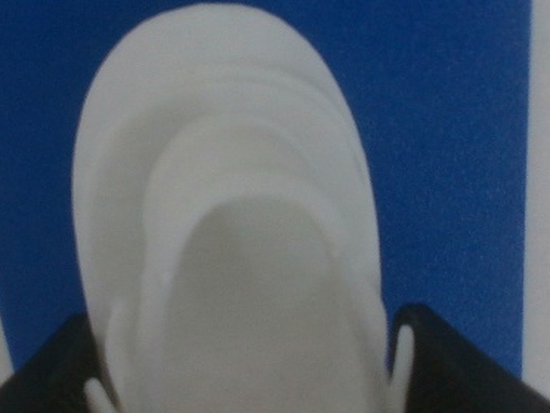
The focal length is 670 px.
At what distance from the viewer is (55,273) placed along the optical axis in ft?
0.46

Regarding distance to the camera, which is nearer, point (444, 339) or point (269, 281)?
point (444, 339)

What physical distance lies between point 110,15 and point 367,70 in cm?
5.1

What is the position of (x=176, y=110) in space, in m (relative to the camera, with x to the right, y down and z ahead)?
(-0.020, -0.020, 0.138)

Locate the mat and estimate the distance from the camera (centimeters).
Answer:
[423,77], 13.2 centimeters

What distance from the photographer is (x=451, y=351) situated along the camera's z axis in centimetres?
10.0

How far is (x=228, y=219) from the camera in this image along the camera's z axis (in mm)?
140

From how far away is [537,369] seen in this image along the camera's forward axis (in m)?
0.15

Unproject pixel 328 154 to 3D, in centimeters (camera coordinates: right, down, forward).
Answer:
(1.1, -1.1, 14.0)

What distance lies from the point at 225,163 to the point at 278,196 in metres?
0.01

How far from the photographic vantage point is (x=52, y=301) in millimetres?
143

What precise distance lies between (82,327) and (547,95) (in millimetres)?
98

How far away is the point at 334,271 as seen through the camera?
0.14 metres

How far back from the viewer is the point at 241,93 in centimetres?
13.8

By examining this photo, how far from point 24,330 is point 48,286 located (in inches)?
0.48

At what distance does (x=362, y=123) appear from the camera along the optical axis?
0.439ft

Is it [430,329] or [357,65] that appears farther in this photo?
[357,65]
